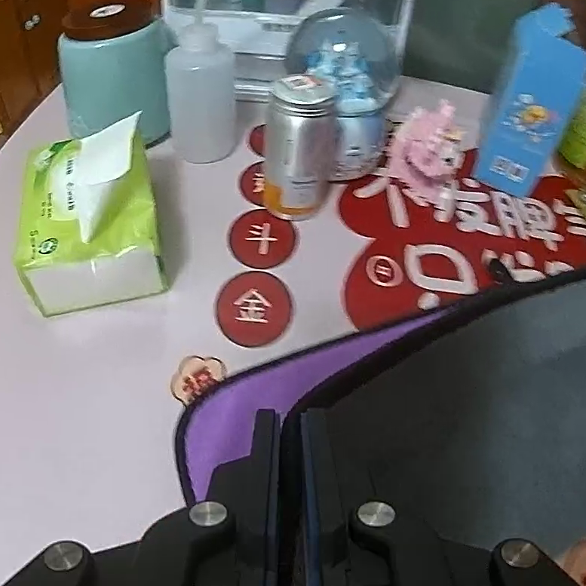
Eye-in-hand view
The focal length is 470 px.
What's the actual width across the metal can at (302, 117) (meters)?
0.056 meters
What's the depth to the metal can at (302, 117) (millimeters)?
309 millimeters
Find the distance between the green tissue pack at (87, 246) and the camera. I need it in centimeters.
28.3 centimeters
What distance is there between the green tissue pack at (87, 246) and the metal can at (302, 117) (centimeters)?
17.1 centimeters
